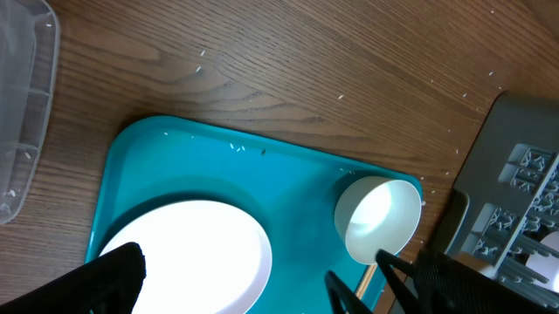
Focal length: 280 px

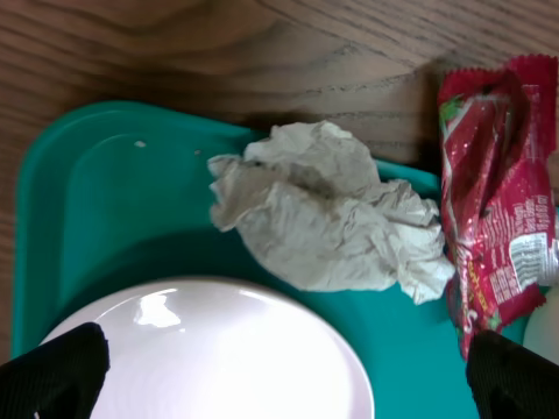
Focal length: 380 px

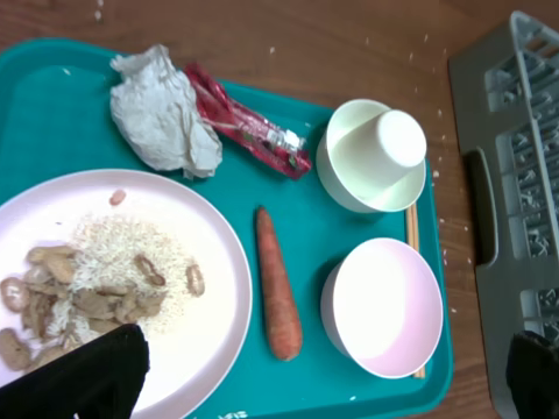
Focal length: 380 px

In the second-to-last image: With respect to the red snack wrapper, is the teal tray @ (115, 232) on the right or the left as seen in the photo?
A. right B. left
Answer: B
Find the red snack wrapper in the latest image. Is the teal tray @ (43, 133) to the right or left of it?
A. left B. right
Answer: A
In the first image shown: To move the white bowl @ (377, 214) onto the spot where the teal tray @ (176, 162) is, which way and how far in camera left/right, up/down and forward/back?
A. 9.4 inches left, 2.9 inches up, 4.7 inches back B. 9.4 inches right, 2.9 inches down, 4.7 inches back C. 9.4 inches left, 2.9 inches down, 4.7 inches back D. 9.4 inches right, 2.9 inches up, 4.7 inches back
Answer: A
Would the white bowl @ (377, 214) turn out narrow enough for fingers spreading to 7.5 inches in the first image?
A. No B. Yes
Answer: B
